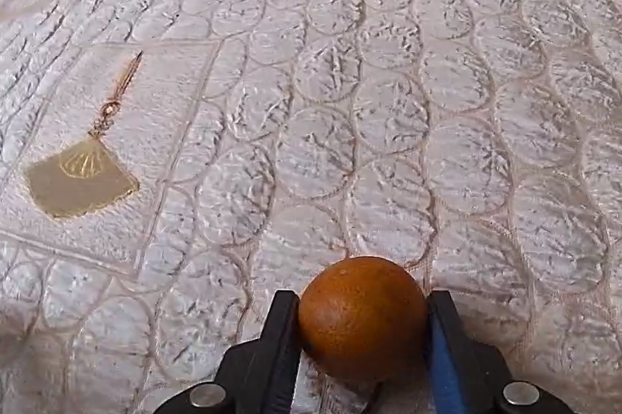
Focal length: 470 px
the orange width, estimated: 3.1 centimetres
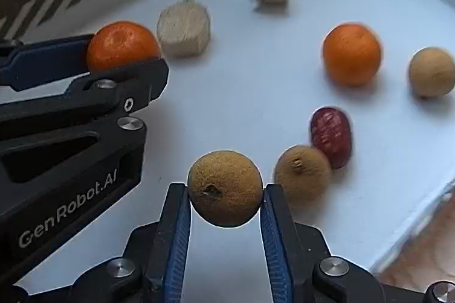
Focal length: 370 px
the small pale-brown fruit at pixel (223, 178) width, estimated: 2.3 centimetres
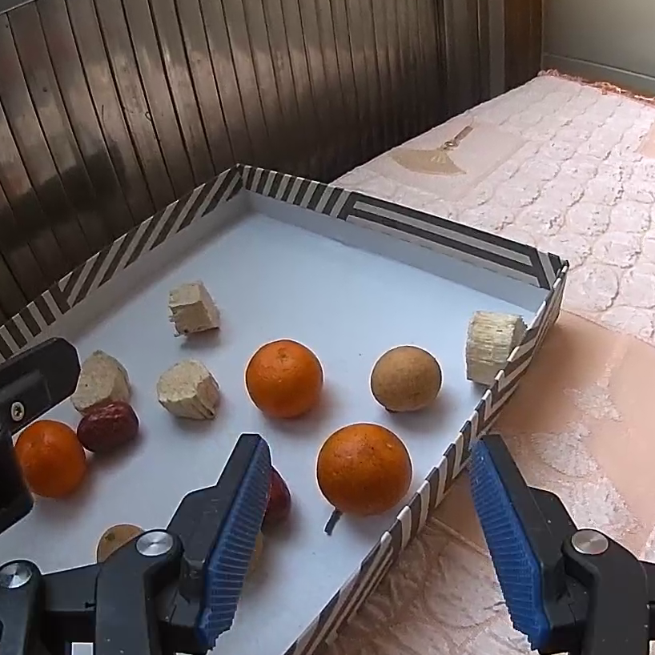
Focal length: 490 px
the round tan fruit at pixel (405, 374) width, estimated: 2.8 centimetres
